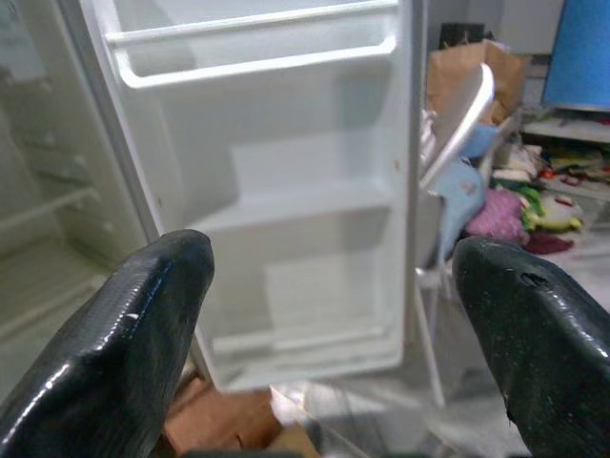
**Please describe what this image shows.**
The image shows an open, empty refrigerator viewed between two dark gripper fingers, with a chair and assorted household items in the background.

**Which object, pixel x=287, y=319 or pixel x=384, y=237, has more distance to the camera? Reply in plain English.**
Of pixel x=287, y=319 and pixel x=384, y=237, the one sitting further away is pixel x=287, y=319.

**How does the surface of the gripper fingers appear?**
The gripper fingers have a smooth, glossy black surface with bright reflections.

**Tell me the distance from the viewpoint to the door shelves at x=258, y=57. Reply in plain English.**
From where the picture was taken, the door shelves at x=258, y=57 is about 46.6 cm away.

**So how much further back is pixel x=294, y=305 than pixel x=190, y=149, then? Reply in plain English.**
Relative to the camera, pixel x=294, y=305 is deeper than pixel x=190, y=149 by 17.1 cm.

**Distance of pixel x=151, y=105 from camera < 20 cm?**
no

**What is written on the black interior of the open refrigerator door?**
The interior of the refrigerator door is white rather than black, and no writing is visible on it.

